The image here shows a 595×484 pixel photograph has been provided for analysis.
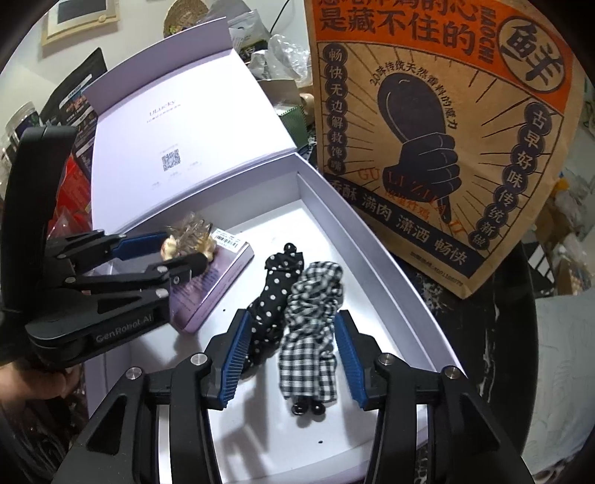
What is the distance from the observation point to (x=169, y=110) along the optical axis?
7.60 inches

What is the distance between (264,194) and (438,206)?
0.151m

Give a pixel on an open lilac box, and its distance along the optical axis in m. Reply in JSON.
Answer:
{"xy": [354, 226], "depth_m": 0.142}

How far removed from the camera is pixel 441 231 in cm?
12.5

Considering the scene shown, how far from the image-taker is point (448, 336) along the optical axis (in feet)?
0.436

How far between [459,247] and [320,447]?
6.15 inches

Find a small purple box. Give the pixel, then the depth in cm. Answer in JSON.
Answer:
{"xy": [219, 276], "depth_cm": 17.4}

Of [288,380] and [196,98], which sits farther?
[196,98]

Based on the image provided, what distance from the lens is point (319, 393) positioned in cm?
11.3

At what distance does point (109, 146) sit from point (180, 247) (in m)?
0.183

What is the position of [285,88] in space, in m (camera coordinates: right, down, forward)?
(-0.009, -0.194, 0.217)

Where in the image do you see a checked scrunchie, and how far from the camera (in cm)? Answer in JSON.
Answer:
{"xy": [316, 317], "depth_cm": 13.1}

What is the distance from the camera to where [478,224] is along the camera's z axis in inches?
3.94

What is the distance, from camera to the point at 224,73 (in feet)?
0.668

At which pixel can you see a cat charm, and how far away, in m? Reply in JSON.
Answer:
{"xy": [190, 238], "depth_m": 0.169}

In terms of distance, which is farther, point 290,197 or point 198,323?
point 290,197

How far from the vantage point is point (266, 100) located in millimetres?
197

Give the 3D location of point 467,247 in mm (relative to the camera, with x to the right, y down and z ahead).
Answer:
(112, -4, 116)

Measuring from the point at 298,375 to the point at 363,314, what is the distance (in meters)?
0.068

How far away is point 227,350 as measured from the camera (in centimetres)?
8.3

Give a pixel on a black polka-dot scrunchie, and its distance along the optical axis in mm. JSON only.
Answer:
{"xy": [275, 290], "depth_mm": 147}
